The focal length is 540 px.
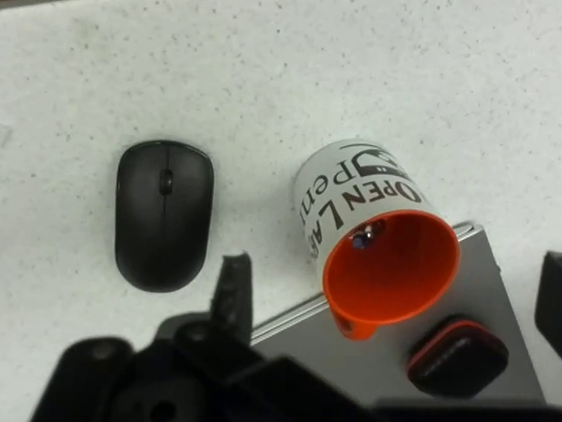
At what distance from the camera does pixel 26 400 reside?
44.8 centimetres

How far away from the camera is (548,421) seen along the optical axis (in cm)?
9.1

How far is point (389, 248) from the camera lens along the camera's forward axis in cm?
37.1

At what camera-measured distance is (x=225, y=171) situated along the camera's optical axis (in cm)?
37.5

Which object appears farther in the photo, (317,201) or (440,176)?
(440,176)

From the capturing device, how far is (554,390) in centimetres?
56.0

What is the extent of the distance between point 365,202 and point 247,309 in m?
0.18

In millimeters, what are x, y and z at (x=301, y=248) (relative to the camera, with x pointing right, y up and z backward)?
(16, -28, -417)

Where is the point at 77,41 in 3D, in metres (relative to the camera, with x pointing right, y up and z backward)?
(-0.119, 0.099, -0.319)

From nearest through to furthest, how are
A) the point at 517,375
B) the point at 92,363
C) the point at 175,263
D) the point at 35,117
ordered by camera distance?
the point at 92,363, the point at 35,117, the point at 175,263, the point at 517,375

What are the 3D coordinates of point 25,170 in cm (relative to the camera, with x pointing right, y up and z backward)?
(-16.4, 2.6, -35.2)

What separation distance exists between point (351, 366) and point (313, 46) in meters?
0.28

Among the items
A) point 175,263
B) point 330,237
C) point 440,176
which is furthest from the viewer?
point 440,176

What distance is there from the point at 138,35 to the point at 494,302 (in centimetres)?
34.8

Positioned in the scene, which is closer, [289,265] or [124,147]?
[124,147]

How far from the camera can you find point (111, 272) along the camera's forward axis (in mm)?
401

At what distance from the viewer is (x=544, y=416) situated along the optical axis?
93 mm

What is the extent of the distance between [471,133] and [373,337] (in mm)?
185

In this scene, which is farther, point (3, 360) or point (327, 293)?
point (3, 360)

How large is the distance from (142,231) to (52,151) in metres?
0.07

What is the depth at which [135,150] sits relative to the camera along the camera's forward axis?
344 mm

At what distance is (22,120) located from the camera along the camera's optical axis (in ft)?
1.10

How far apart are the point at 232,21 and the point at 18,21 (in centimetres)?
12.0
